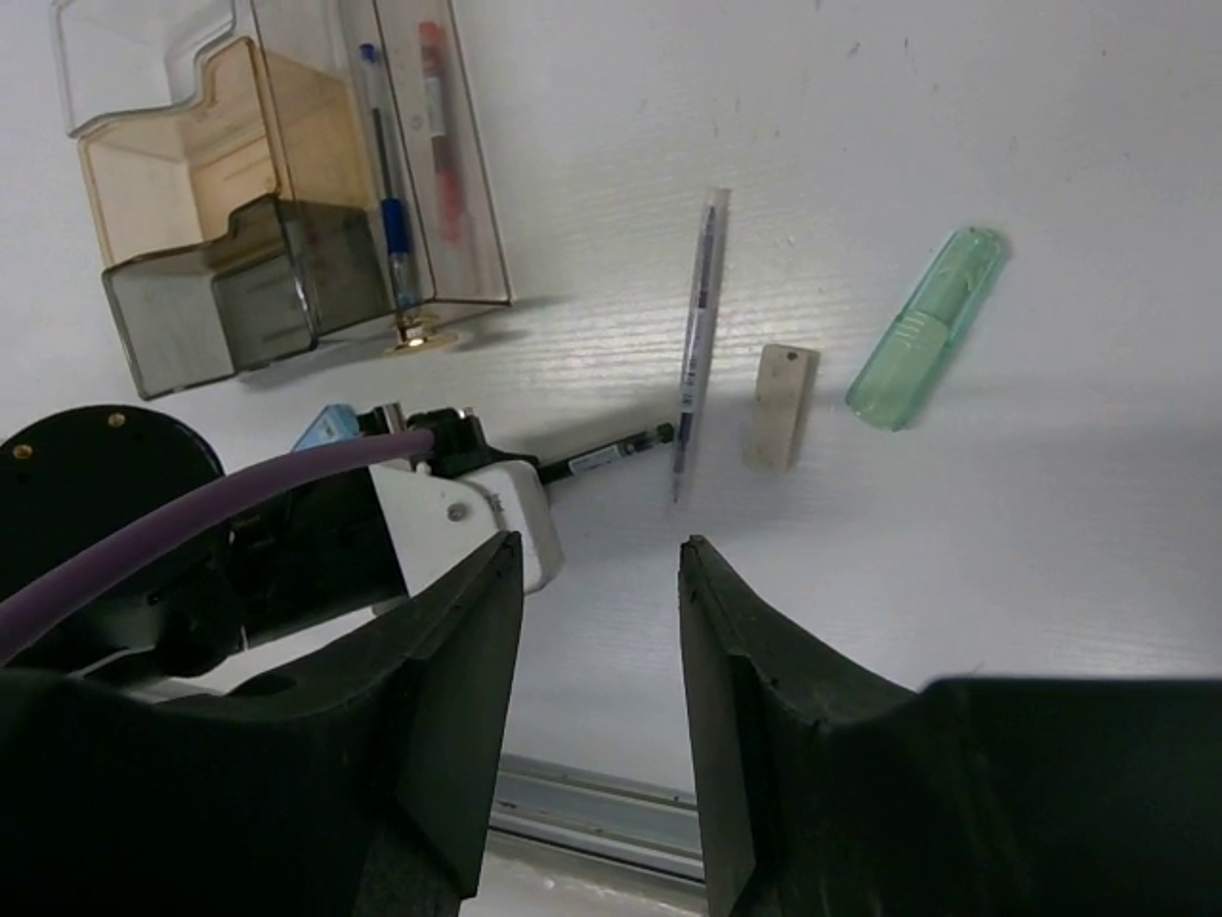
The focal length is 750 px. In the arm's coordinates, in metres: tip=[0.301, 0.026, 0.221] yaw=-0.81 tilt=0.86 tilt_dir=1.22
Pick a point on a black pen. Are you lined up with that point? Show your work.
Black pen: at (634, 444)
Going straight down, the gripper lands at: (834, 445)
Gap right in the image ≈ -0.095 m
Gap up in the image ≈ -0.002 m
Image right, in the arm's axes = (cos(yaw), sin(yaw)) = (cos(-0.81), sin(-0.81)) = (0.689, -0.724)
Image up, in the arm's axes = (-sin(yaw), cos(yaw)) = (0.724, 0.689)
Move = gap right × image right + gap up × image up = -0.095 × (0.689, -0.724) + (-0.002) × (0.724, 0.689) = (-0.067, 0.067) m
Target = tip + move = (0.301, 0.026) + (-0.067, 0.067) = (0.234, 0.093) m
Distance to move = √((-0.067)² + 0.067²) = 0.095 m
Lined up (within 0.02 m)? 0.095 ≥ 0.02, so no
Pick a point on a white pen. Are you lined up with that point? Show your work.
White pen: at (711, 249)
Going straight down, the gripper lands at: (834, 445)
Gap right in the image ≈ -0.057 m
Gap up in the image ≈ 0.088 m
Image right, in the arm's axes = (cos(yaw), sin(yaw)) = (cos(-0.81), sin(-0.81)) = (0.689, -0.724)
Image up, in the arm's axes = (-sin(yaw), cos(yaw)) = (0.724, 0.689)
Move = gap right × image right + gap up × image up = -0.057 × (0.689, -0.724) + 0.088 × (0.724, 0.689) = (0.024, 0.102) m
Target = tip + move = (0.301, 0.026) + (0.024, 0.102) = (0.325, 0.128) m
Distance to move = √(0.024² + 0.102²) = 0.105 m
Lined up (within 0.02 m)? 0.105 ≥ 0.02, so no
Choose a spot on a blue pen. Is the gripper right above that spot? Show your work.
Blue pen: at (396, 224)
Going straight down, the gripper lands at: (834, 445)
Gap right in the image ≈ -0.238 m
Gap up in the image ≈ 0.112 m
Image right, in the arm's axes = (cos(yaw), sin(yaw)) = (cos(-0.81), sin(-0.81)) = (0.689, -0.724)
Image up, in the arm's axes = (-sin(yaw), cos(yaw)) = (0.724, 0.689)
Move = gap right × image right + gap up × image up = -0.238 × (0.689, -0.724) + 0.112 × (0.724, 0.689) = (-0.083, 0.249) m
Target = tip + move = (0.301, 0.026) + (-0.083, 0.249) = (0.218, 0.275) m
Distance to move = √((-0.083)² + 0.249²) = 0.262 m
Lined up (within 0.02 m)? 0.262 ≥ 0.02, so no
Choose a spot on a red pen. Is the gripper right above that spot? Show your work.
Red pen: at (430, 33)
Going straight down, the gripper lands at: (834, 445)
Gap right in the image ≈ -0.211 m
Gap up in the image ≈ 0.208 m
Image right, in the arm's axes = (cos(yaw), sin(yaw)) = (cos(-0.81), sin(-0.81)) = (0.689, -0.724)
Image up, in the arm's axes = (-sin(yaw), cos(yaw)) = (0.724, 0.689)
Move = gap right × image right + gap up × image up = -0.211 × (0.689, -0.724) + 0.208 × (0.724, 0.689) = (0.005, 0.296) m
Target = tip + move = (0.301, 0.026) + (0.005, 0.296) = (0.306, 0.322) m
Distance to move = √(0.005² + 0.296²) = 0.296 m
Lined up (within 0.02 m)? 0.296 ≥ 0.02, so no
